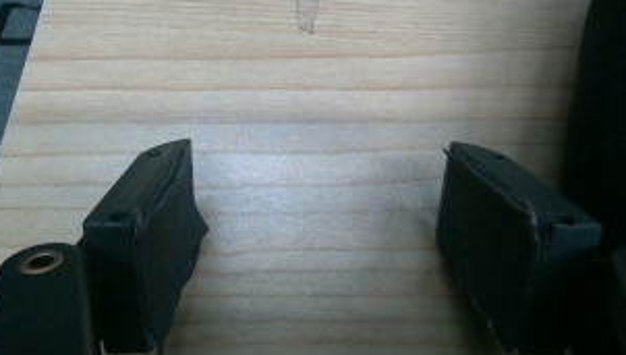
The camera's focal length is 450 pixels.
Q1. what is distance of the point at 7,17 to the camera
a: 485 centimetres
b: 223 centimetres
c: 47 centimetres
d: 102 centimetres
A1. d

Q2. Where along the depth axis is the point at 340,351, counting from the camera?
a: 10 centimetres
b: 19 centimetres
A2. a

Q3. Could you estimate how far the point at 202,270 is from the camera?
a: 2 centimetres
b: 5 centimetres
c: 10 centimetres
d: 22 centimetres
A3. c

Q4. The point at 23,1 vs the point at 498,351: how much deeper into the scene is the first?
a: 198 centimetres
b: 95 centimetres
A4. b

